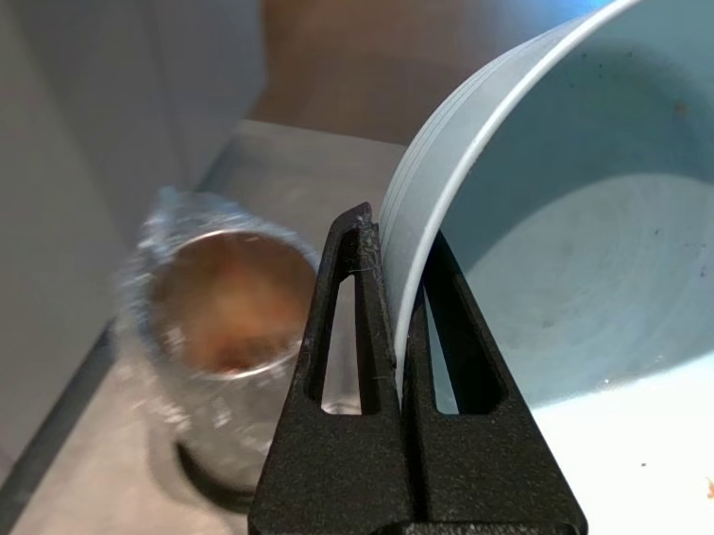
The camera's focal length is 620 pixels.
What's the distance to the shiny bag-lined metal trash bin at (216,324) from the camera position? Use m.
0.748
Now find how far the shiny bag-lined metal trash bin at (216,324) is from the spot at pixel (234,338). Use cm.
3.9
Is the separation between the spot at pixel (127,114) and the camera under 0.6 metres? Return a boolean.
false
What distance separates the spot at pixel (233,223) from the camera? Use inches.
26.8
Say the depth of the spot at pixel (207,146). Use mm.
994
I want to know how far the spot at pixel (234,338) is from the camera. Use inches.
30.6
